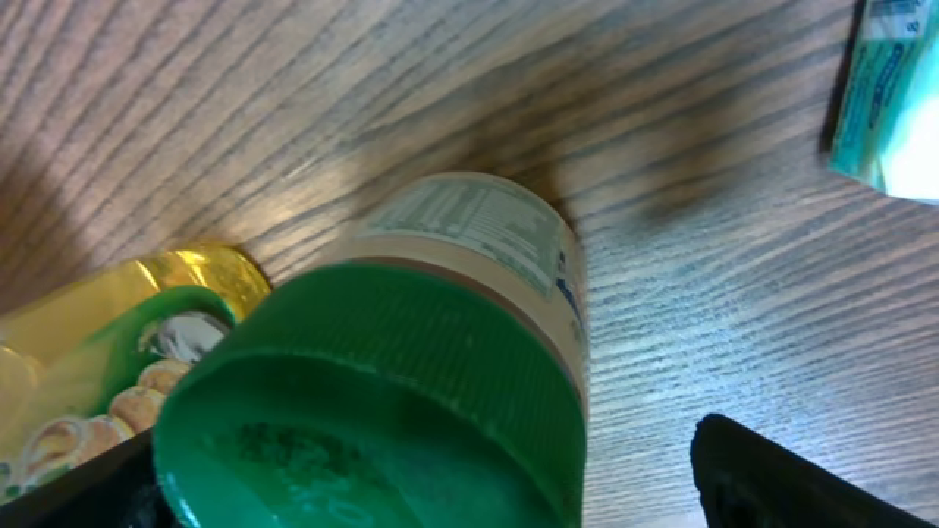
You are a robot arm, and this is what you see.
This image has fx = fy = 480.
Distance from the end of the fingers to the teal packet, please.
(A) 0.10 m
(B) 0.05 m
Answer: A
